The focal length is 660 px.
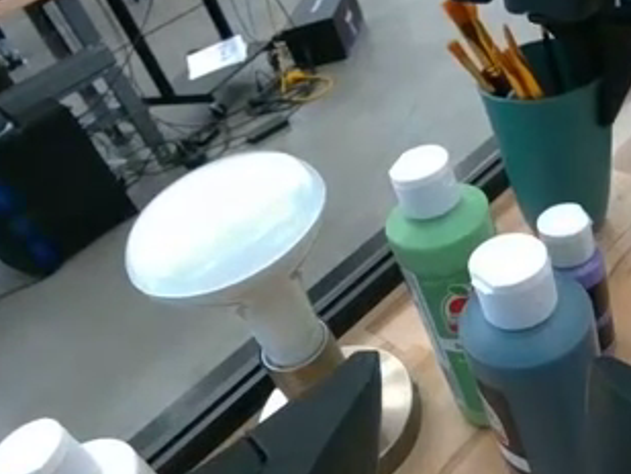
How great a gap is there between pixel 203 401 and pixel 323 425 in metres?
0.38

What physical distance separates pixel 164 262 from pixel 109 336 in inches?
78.57

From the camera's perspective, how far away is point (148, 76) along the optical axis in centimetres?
347.6

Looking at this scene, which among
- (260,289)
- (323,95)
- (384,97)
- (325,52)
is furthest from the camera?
(325,52)

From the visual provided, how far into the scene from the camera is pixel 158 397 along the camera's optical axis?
73.00 inches

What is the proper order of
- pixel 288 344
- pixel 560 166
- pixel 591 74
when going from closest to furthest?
pixel 288 344
pixel 591 74
pixel 560 166

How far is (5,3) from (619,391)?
9.369 ft

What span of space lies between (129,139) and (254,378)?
2821 mm

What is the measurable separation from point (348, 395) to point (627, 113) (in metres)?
0.54

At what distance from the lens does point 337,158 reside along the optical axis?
253.1 centimetres

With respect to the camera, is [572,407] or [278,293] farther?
[278,293]

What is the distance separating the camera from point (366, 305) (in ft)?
1.55

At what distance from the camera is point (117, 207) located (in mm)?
2725

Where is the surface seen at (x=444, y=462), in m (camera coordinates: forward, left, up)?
(0.351, -0.070, -0.124)

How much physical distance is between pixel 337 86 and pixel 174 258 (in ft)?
9.31

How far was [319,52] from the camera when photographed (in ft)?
10.75

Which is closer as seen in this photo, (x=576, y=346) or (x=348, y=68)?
(x=576, y=346)

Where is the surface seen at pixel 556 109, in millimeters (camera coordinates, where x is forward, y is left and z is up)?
(369, -139, 74)

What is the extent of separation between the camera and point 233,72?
3.34 meters

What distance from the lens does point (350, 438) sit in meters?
0.08

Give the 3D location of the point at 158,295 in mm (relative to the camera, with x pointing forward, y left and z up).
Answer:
(281, 62, -24)

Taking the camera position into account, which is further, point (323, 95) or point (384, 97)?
point (323, 95)

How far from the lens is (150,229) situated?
0.31 m
